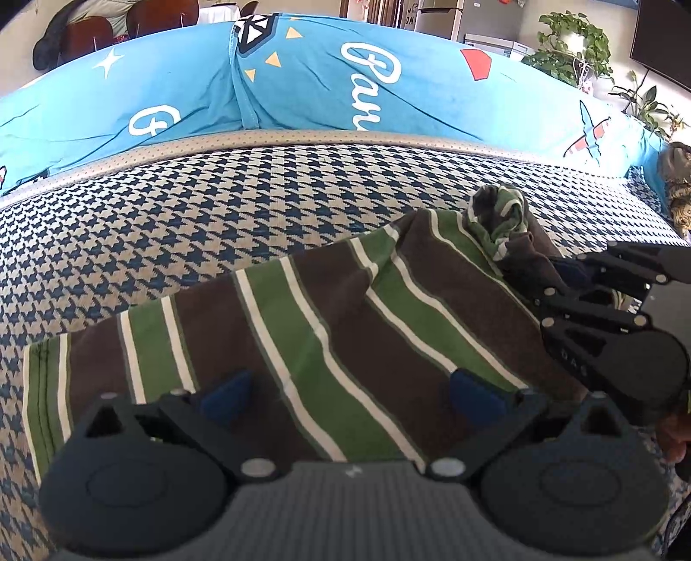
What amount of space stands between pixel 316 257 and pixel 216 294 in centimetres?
6.6

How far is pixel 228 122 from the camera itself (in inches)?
13.44

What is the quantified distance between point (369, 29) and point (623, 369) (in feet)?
1.52

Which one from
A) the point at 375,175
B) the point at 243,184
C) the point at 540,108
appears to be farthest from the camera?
the point at 540,108

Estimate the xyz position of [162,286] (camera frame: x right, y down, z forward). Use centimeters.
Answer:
(-12.7, -0.8, 18.9)

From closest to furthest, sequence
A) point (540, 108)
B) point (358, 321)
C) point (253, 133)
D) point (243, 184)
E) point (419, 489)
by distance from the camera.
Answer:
point (419, 489) → point (358, 321) → point (243, 184) → point (253, 133) → point (540, 108)

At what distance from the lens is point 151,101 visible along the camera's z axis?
0.961ft

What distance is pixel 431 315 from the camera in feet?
0.61

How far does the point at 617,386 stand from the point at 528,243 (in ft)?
0.39

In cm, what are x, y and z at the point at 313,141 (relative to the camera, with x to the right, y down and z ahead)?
(-4.7, -19.1, 35.7)

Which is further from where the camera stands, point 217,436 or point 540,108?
point 540,108

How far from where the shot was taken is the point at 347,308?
178 millimetres

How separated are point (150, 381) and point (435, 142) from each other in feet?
1.39

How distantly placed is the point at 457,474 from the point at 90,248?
0.977 ft

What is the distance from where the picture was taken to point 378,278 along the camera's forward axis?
0.648 feet

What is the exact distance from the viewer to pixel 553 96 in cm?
41.5

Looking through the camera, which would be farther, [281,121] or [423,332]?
[281,121]

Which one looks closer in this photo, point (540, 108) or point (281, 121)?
point (281, 121)

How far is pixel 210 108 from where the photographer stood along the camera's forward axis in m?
0.32

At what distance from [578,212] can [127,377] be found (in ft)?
1.62

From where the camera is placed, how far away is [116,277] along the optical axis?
19.0 centimetres

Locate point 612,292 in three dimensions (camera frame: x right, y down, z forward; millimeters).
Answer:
(162, -3, 153)

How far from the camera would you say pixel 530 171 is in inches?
15.98
